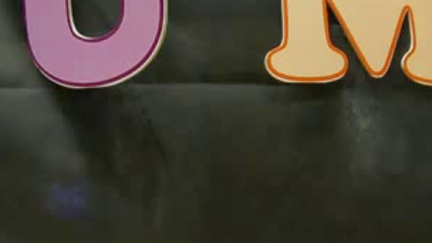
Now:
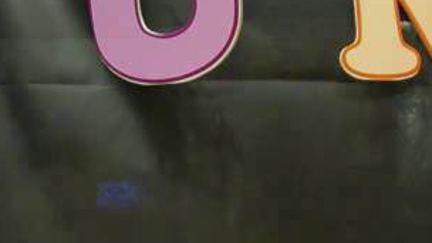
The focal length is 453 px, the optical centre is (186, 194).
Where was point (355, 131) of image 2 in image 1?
[282, 133]
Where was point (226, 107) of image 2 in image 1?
[153, 109]
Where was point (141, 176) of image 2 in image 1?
[69, 179]
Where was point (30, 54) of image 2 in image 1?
out of view
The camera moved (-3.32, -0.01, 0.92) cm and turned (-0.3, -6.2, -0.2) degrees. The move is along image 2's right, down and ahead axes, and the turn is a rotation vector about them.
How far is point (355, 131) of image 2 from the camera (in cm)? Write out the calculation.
Same point in image 1: (282, 133)
Lens distortion: too large to triangulate
Depth: about 56.2 cm
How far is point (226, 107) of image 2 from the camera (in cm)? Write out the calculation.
Same point in image 1: (153, 109)
Lens distortion: too large to triangulate
Depth: about 59.1 cm
